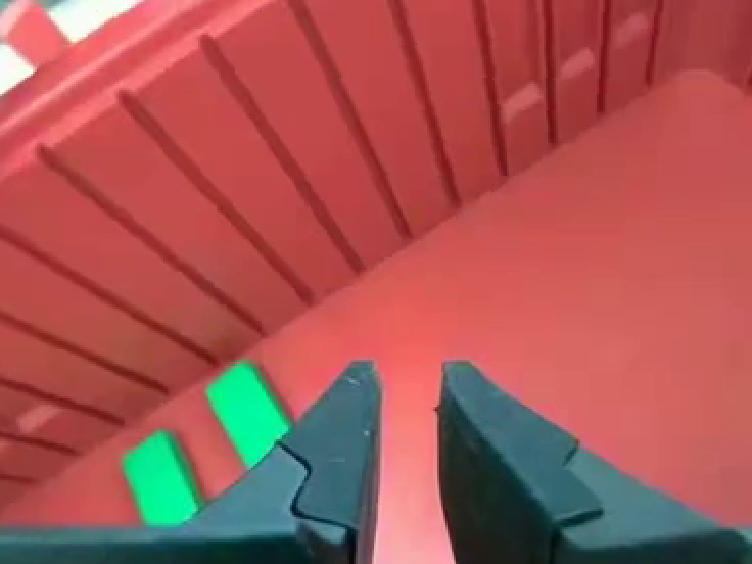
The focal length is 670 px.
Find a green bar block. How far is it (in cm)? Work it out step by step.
Location: (248, 407)
Edge pixels: (225, 427), (272, 397)
Size in pixels = √((272 − 225)² + (427 − 397)²) = 56 px
Real size ≈ 2.9 cm
Depth = focal length × real size / size in pixels = 670 × 2.9 / 56 = 34.7 cm
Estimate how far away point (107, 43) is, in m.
0.20
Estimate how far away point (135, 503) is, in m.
0.36
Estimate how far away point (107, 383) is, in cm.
32.9
